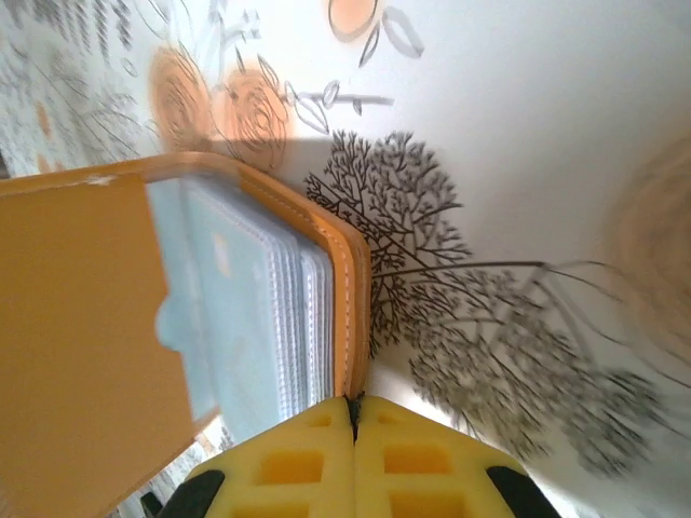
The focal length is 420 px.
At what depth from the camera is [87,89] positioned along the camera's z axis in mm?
185

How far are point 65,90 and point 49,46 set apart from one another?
2.1 cm

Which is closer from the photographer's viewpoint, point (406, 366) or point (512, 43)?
point (512, 43)

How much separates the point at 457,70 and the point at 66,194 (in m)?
0.094

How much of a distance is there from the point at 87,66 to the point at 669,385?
0.221 metres

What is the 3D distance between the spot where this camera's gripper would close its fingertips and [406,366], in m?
0.017

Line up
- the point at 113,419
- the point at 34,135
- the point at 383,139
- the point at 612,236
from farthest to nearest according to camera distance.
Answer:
1. the point at 34,135
2. the point at 113,419
3. the point at 383,139
4. the point at 612,236

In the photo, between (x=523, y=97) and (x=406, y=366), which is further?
(x=406, y=366)

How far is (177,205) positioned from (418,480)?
9.8 cm

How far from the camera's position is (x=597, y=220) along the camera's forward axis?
0.204 ft

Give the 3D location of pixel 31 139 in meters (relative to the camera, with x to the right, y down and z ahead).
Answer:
(-0.217, -0.081, 0.285)

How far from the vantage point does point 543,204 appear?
6.7 cm

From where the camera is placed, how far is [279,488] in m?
0.061

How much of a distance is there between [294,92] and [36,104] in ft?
0.785

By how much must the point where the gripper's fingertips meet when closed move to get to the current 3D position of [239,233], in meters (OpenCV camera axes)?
(-0.026, -0.041, 0.004)

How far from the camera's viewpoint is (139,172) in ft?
0.380

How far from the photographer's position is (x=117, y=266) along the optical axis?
0.379 feet

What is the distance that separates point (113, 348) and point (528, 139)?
0.119 metres

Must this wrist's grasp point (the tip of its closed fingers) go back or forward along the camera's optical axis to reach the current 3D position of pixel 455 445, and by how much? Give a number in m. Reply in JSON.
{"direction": "back", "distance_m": 0.023}

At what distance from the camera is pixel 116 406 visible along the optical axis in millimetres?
127

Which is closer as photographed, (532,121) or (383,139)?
(532,121)

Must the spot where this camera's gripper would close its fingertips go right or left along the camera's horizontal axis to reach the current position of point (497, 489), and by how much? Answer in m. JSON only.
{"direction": "right", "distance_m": 0.020}

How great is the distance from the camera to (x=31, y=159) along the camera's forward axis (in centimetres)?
30.4

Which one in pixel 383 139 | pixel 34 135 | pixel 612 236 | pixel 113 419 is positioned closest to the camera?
pixel 612 236

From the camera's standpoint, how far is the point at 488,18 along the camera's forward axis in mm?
64

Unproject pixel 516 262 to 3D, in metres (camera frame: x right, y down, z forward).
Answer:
(0.029, 0.001, 0.073)

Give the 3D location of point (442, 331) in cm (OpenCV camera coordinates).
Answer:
(2.0, 1.5, 8.9)
